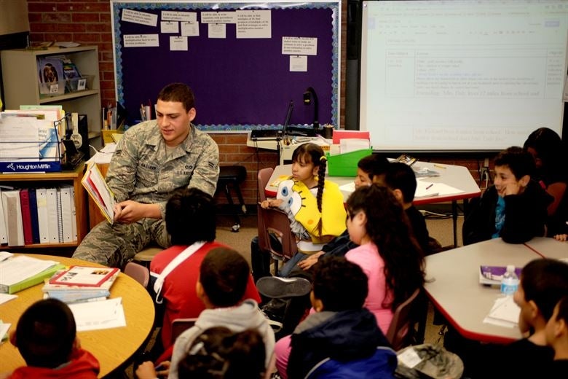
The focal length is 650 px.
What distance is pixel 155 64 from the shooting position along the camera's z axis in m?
5.52

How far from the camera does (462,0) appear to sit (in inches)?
209

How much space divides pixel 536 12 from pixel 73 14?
386 cm

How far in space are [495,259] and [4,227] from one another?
2.68m

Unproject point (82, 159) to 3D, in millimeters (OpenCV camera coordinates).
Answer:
(-1236, -181, 3973)

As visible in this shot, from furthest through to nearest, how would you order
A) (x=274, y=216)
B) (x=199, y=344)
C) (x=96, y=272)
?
(x=274, y=216) → (x=96, y=272) → (x=199, y=344)

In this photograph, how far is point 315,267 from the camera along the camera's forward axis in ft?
6.90

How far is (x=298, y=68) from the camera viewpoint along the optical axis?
5.52 meters

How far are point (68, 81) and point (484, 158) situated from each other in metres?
3.53

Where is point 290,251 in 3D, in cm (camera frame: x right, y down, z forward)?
(4, 33, 338)

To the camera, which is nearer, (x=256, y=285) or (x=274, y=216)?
(x=256, y=285)

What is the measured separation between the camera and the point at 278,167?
172 inches

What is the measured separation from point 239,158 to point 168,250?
10.7 feet

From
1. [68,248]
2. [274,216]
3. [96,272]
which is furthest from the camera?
[68,248]

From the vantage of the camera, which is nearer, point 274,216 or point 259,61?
point 274,216

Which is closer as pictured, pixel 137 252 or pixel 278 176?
pixel 137 252

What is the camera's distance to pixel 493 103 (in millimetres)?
5523

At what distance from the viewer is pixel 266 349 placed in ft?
6.27

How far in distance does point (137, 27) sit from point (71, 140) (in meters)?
1.94

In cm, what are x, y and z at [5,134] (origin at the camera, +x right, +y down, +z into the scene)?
(-157, -31, 364)

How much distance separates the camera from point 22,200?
3.70 meters

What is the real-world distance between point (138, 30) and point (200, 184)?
2.46 metres

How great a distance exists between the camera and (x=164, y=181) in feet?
11.7
